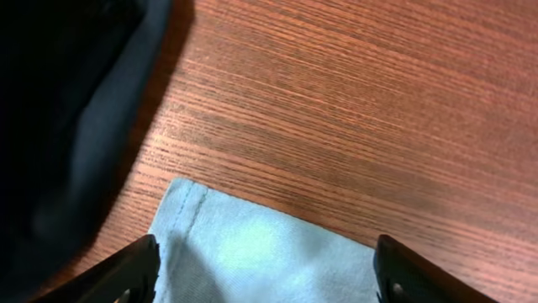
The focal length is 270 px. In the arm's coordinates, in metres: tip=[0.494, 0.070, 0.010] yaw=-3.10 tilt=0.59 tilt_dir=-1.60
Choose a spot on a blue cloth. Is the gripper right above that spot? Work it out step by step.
Blue cloth: pixel (245, 253)
Where the gripper would land: (264, 237)
Offset right in the picture ≈ -0.007 m
Offset up in the picture ≈ -0.007 m
Picture right, in the arm's axes = (cos(yaw), sin(yaw)) = (cos(-3.10), sin(-3.10)) = (-0.999, -0.042)
Picture up, in the arm's axes = (-sin(yaw), cos(yaw)) = (0.042, -0.999)
Move = offset right × picture right + offset up × picture up = -0.007 × (-0.999, -0.042) + (-0.007) × (0.042, -0.999) = (0.007, 0.007) m
New position = tip + move = (0.494, 0.070) + (0.007, 0.007) = (0.501, 0.077) m
Distance to move = √(0.007² + 0.007²) = 0.010 m
Lined up (within 0.02 m)? 0.010 < 0.02, so yes
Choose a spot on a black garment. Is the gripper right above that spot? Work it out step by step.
Black garment: pixel (79, 46)
Where the gripper would land: (264, 237)
Offset right in the picture ≈ -0.068 m
Offset up in the picture ≈ 0.071 m
Picture right, in the arm's axes = (cos(yaw), sin(yaw)) = (cos(-3.10), sin(-3.10)) = (-0.999, -0.042)
Picture up, in the arm's axes = (-sin(yaw), cos(yaw)) = (0.042, -0.999)
Move = offset right × picture right + offset up × picture up = -0.068 × (-0.999, -0.042) + 0.071 × (0.042, -0.999) = (0.071, -0.068) m
New position = tip + move = (0.494, 0.070) + (0.071, -0.068) = (0.565, 0.002) m
Distance to move = √(0.071² + (-0.068)²) = 0.098 m
Lined up (within 0.02 m)? 0.098 ≥ 0.02, so no
